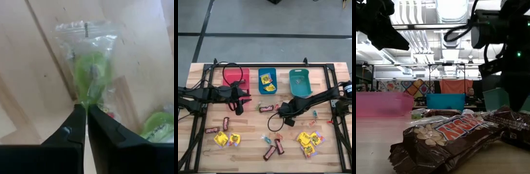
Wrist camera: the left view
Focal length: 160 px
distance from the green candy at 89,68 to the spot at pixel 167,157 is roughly 8 centimeters
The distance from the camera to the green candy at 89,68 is 11 centimeters.
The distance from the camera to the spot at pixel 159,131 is 14 centimeters.
